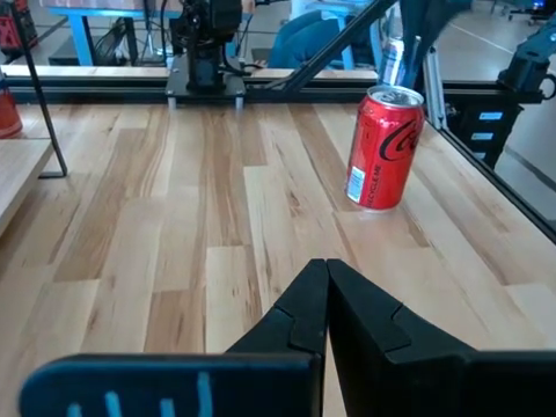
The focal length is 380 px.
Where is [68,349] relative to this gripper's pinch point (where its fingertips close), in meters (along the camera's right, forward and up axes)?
(-0.162, 0.159, -0.079)

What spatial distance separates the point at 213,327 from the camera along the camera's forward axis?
287 mm

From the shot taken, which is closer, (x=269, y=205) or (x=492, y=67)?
(x=269, y=205)

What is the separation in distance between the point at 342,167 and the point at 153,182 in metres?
0.235

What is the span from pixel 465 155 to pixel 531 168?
238.8cm

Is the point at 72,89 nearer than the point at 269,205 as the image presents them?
No

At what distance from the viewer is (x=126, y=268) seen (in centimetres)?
33.3

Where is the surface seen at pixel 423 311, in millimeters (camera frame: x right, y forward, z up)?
(122, 307, -86)

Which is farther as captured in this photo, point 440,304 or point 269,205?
point 269,205

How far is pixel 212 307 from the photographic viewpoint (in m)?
0.302

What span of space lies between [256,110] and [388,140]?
1.037ft

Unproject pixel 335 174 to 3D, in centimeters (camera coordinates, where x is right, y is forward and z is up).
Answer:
(7.3, 47.4, 4.3)

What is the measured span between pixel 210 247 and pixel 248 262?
41 mm

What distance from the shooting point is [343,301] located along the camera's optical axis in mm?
80

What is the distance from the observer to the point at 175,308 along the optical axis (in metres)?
0.300

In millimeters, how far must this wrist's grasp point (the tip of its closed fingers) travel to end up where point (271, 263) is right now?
238

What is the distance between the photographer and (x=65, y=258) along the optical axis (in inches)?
13.29

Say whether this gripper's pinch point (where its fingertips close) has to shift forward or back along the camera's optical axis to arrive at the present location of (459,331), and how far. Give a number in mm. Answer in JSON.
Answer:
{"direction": "forward", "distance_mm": 182}

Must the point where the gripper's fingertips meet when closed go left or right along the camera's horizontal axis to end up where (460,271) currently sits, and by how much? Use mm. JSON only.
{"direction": "right", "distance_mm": 157}

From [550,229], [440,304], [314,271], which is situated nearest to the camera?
[314,271]

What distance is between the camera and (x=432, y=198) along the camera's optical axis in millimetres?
440

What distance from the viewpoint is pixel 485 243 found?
0.379 m

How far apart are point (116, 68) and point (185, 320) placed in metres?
0.584

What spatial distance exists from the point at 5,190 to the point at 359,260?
0.326m

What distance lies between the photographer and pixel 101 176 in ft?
1.463

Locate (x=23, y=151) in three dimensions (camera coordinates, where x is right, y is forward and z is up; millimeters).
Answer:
(-262, 395, 59)

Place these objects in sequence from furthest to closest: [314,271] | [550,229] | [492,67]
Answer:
[492,67] → [550,229] → [314,271]
